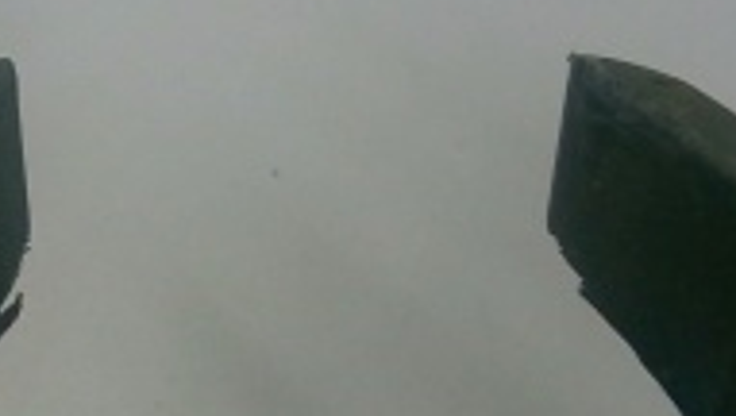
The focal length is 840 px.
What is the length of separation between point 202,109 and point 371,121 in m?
0.044

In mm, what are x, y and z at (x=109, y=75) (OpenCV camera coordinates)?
(-71, -36, 222)

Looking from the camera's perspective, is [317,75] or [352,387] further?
[317,75]

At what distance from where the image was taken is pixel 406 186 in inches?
8.15

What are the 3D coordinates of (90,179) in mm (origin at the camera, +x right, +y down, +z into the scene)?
(-70, -7, 204)

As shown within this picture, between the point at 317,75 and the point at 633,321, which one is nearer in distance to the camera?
the point at 633,321

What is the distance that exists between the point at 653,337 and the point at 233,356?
0.110m

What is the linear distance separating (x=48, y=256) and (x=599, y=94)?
0.142m

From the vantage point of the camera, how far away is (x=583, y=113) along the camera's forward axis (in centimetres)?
9.7

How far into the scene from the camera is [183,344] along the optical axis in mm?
183

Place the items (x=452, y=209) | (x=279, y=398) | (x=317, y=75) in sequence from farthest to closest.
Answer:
(x=317, y=75) > (x=452, y=209) > (x=279, y=398)

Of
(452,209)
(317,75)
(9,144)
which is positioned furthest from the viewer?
(317,75)

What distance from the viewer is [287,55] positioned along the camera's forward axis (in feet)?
0.746

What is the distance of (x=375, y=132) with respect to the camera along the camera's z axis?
0.215 metres

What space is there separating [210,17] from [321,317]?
0.319ft

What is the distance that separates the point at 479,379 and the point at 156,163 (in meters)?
0.092

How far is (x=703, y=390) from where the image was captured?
85 millimetres

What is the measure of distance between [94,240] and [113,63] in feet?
0.186

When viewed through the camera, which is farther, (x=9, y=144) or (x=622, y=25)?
(x=622, y=25)

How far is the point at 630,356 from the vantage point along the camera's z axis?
18.7 cm

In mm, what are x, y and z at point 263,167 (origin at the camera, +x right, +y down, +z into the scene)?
(-26, -10, 208)

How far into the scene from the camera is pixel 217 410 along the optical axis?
0.578 feet

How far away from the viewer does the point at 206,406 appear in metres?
0.177
